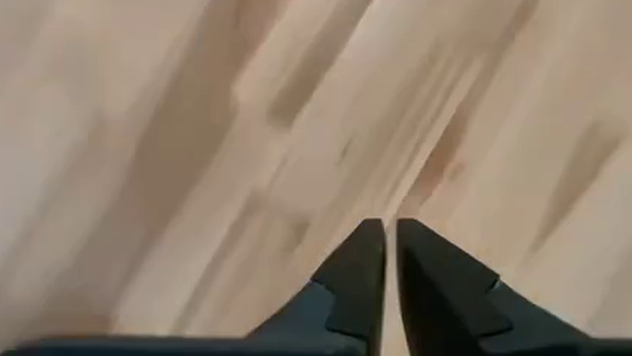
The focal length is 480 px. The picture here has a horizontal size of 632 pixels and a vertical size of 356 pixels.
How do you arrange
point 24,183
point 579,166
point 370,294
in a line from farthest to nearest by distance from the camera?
point 579,166 → point 24,183 → point 370,294

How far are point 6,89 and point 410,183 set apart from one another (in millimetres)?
254

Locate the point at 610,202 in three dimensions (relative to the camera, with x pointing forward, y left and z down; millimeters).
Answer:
(361, -232, 19)

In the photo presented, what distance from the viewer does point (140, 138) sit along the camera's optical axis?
30.1cm

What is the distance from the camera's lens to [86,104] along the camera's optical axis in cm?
29.4

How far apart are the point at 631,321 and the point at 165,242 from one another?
14.26 inches

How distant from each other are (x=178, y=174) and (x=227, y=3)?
0.11 m

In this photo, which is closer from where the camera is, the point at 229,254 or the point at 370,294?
the point at 370,294

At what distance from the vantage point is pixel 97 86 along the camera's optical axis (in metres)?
0.29

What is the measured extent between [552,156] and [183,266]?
274 millimetres

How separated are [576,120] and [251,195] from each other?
0.816 ft

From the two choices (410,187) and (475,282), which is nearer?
(475,282)

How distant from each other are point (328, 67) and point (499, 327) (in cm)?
27.4

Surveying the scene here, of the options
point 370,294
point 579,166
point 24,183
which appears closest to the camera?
point 370,294

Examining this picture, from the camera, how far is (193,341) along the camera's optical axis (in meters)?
0.04

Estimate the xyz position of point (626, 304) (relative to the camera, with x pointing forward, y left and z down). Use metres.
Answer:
(0.370, -0.250, 0.102)

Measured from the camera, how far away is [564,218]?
1.165 ft

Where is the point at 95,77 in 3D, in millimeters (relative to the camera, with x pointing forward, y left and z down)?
(294, 131, -60)

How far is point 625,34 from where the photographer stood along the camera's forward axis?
13.89 inches

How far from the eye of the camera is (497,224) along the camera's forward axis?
0.35 meters

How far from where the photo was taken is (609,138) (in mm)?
357

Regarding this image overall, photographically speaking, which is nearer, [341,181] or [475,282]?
[475,282]

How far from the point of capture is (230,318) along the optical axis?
1.044 ft
